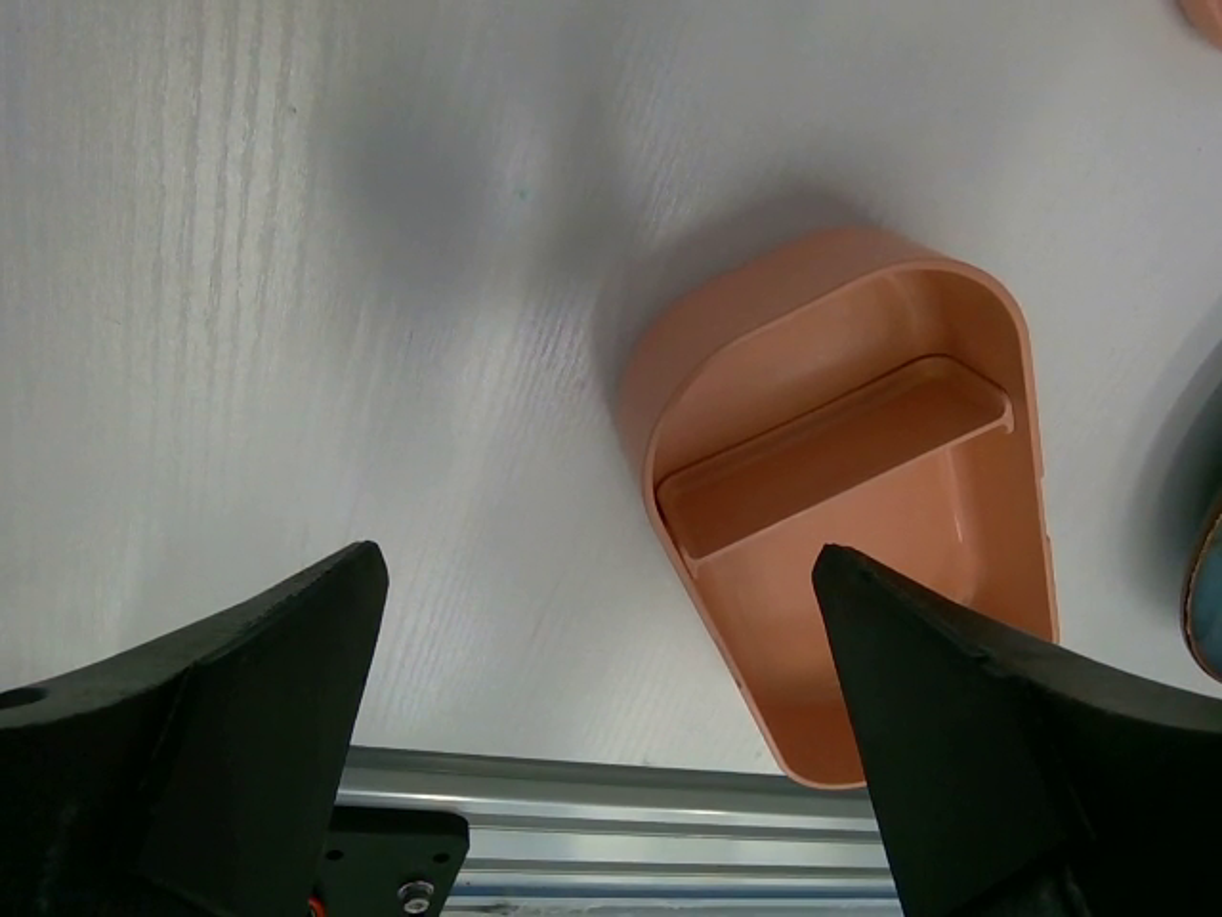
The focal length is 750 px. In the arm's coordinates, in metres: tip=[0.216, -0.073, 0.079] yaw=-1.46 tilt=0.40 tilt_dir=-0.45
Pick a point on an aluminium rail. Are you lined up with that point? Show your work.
Aluminium rail: at (611, 822)
Spot straight below the gripper: (552, 408)
Offset right in the image ≈ 0.022 m
Offset up in the image ≈ -0.201 m
Image right, in the arm's axes = (cos(yaw), sin(yaw)) = (cos(-1.46), sin(-1.46)) = (0.111, -0.994)
Image up, in the arm's axes = (-sin(yaw), cos(yaw)) = (0.994, 0.111)
Move = offset right * image right + offset up * image up = 0.022 * (0.111, -0.994) + (-0.201) * (0.994, 0.111) = (-0.197, -0.044) m
Target = tip + move = (0.216, -0.073) + (-0.197, -0.044) = (0.019, -0.117) m
Distance to move = sqrt((-0.197)^2 + (-0.044)^2) = 0.202 m
Lined up (within 0.02 m)? 0.202 >= 0.02, so no
